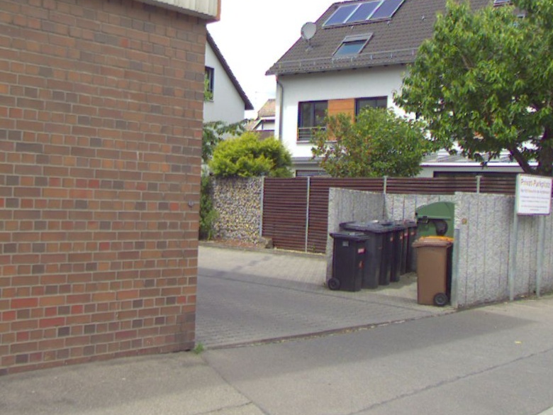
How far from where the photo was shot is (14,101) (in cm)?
506

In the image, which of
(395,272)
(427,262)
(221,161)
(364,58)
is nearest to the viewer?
(427,262)

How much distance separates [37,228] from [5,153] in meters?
0.61

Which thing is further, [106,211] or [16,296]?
[106,211]

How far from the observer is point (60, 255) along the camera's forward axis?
17.7ft

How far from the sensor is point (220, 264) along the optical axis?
14.5 m

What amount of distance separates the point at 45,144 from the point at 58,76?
53cm

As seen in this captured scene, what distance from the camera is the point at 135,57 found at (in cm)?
591

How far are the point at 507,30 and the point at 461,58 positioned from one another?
1.59 meters

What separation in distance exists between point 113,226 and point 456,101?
38.1 feet

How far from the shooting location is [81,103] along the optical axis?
551 cm

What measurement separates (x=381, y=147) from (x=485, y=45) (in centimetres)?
667

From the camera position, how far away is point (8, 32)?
16.4 feet

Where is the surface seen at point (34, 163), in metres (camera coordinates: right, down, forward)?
(-1.86, -0.33, 5.20)

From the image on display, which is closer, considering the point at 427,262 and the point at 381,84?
the point at 427,262

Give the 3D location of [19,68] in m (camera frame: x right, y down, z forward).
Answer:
(-1.94, -1.02, 5.08)

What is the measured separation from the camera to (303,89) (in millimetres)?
30810

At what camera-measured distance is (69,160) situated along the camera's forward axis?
17.9ft

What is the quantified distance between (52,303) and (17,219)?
0.72m

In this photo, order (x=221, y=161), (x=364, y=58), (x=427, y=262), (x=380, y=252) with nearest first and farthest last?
(x=427, y=262) < (x=380, y=252) < (x=221, y=161) < (x=364, y=58)

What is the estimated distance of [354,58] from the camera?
29.5 m

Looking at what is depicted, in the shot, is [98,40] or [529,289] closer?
[98,40]

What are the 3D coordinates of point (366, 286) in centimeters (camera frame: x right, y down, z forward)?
(142, 124, 1192)
